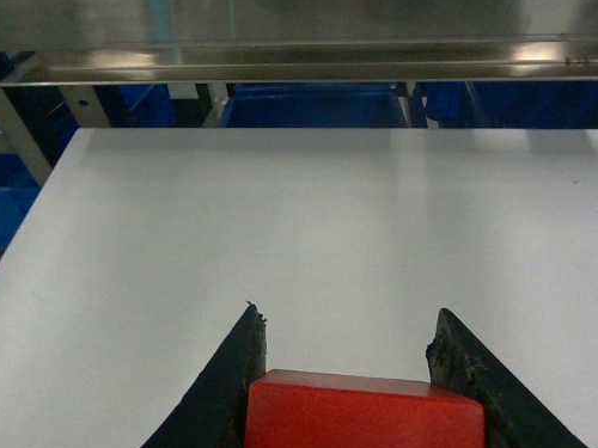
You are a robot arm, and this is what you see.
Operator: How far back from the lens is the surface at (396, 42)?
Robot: 36.3 centimeters.
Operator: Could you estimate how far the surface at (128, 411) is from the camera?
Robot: 31.5 centimeters, roughly.
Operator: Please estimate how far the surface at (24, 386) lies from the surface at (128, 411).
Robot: Roughly 8.0 centimeters in a straight line.
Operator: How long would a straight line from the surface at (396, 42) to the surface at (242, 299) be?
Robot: I'd say 22.9 centimeters.
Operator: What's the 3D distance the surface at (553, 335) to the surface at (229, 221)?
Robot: Just about 26.2 centimeters.
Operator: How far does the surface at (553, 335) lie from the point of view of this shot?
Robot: About 32.9 centimeters from the camera.
